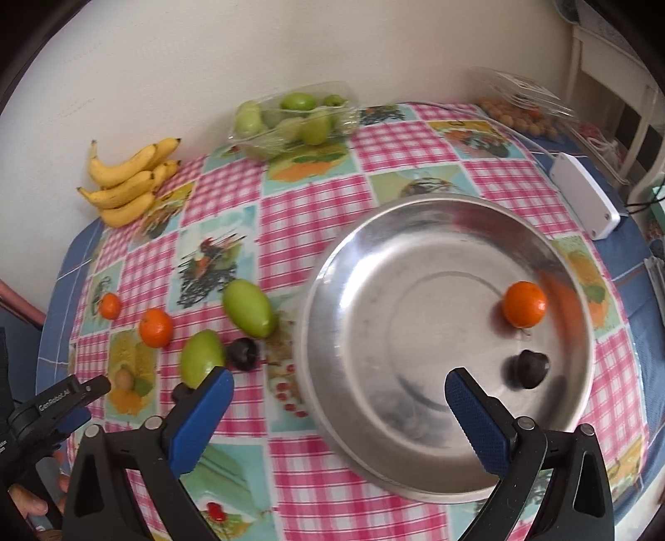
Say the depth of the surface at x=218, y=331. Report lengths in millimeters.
217 mm

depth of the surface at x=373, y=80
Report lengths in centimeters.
32 cm

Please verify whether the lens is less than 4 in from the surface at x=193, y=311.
no

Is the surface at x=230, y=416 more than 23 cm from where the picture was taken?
no

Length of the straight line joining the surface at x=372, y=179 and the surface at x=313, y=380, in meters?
0.22 m

